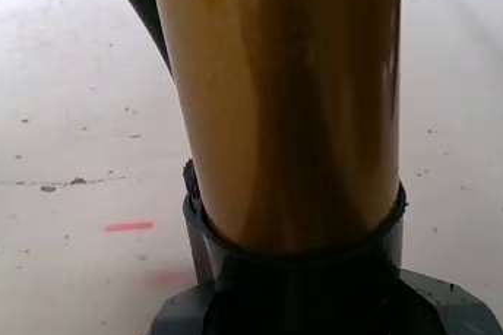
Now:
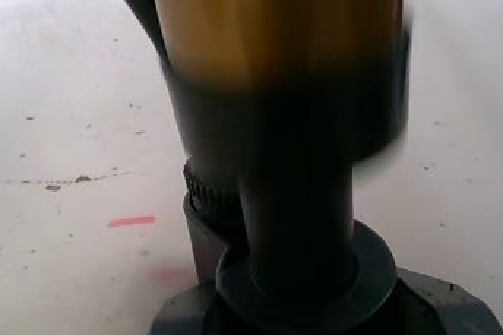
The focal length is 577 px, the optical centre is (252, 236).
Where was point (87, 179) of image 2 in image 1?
[82, 181]
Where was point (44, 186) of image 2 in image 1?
[39, 187]
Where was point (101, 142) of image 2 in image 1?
[97, 145]
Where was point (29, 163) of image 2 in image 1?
[24, 164]
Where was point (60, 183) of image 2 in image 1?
[55, 185]
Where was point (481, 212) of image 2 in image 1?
[475, 219]
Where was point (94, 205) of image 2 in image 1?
[89, 207]
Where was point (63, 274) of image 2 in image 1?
[58, 274]
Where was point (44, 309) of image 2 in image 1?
[38, 309]
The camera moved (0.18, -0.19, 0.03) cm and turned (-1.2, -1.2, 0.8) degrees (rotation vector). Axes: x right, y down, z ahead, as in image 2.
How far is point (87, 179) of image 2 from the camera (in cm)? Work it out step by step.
Match in image 1: (82, 181)
Lens distortion: small
Without the rotation = (82, 181) rotated by (1.2, 1.2, -0.8) degrees = (94, 171)
Disparity in y = 171 − 179 = -8 px, too small to triangulate
Depth by eye ≈ 15.1 cm
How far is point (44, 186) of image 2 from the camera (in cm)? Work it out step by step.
Match in image 1: (39, 187)
Lens distortion: small
Without the rotation = (39, 187) rotated by (1.2, 1.2, -0.8) degrees = (51, 178)
Disparity in y = 178 − 186 = -8 px, too small to triangulate
Depth by eye ≈ 15.0 cm
